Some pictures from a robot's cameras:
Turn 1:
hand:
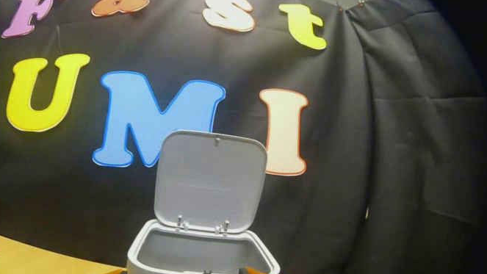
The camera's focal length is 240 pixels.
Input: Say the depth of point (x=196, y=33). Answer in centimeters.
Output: From the look of it, point (x=196, y=33) is 69.2 centimeters from the camera.
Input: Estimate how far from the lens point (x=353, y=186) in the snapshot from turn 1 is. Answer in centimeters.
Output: The distance from the camera to point (x=353, y=186) in the snapshot from turn 1 is 75.8 centimeters.
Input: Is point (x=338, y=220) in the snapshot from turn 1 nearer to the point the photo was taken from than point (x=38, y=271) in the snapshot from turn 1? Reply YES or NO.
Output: NO
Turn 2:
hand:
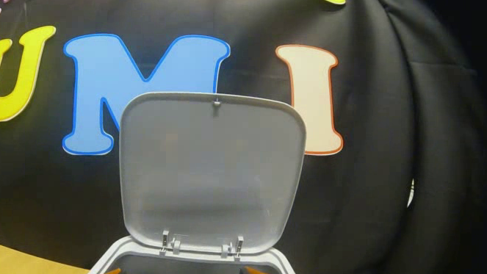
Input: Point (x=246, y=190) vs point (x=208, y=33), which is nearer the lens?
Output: Weighing point (x=246, y=190) against point (x=208, y=33) for camera distance, the nearer is point (x=246, y=190).
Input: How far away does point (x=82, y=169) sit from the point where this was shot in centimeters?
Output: In camera coordinates, point (x=82, y=169) has a depth of 40.2 centimeters.
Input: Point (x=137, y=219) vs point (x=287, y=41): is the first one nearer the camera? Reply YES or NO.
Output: YES
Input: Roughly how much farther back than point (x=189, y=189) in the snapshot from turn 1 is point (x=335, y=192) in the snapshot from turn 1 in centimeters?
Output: The depth of point (x=335, y=192) in the snapshot from turn 1 exceeds that of point (x=189, y=189) in the snapshot from turn 1 by 34.0 centimeters.
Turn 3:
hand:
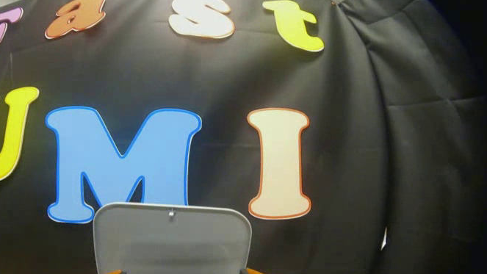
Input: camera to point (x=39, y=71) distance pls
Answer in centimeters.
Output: Point (x=39, y=71) sits 42.4 centimeters from the camera.
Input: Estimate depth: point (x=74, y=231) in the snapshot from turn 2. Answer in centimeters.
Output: The camera sees point (x=74, y=231) in the snapshot from turn 2 at a depth of 39.2 centimeters.
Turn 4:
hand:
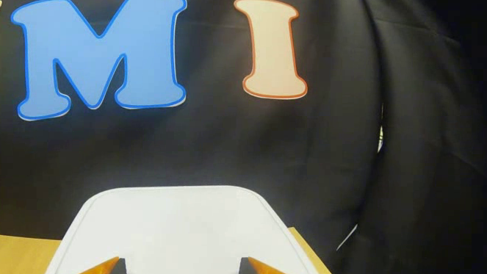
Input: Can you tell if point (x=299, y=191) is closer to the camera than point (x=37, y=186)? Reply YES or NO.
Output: NO
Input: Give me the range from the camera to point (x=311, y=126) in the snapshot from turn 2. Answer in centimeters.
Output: Seen from the camera, point (x=311, y=126) in the snapshot from turn 2 lies at a depth of 52.3 centimeters.
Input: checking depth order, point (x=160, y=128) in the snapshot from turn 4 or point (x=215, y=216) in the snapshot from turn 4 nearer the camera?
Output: Weighing point (x=160, y=128) in the snapshot from turn 4 against point (x=215, y=216) in the snapshot from turn 4 for camera distance, the nearer is point (x=215, y=216) in the snapshot from turn 4.
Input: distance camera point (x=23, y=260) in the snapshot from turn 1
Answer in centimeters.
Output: Point (x=23, y=260) in the snapshot from turn 1 appears at a camera distance of 32.6 centimeters.
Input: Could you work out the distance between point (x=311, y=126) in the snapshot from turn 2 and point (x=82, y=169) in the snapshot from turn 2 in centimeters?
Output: Point (x=311, y=126) in the snapshot from turn 2 and point (x=82, y=169) in the snapshot from turn 2 sit about 51.8 centimeters from each other.
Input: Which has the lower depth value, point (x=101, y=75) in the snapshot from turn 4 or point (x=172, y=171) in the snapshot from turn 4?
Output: Between point (x=101, y=75) in the snapshot from turn 4 and point (x=172, y=171) in the snapshot from turn 4, the one more in the foreground is point (x=101, y=75) in the snapshot from turn 4.
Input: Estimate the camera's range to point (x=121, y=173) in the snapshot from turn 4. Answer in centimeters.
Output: Seen from the camera, point (x=121, y=173) in the snapshot from turn 4 lies at a depth of 43.0 centimeters.
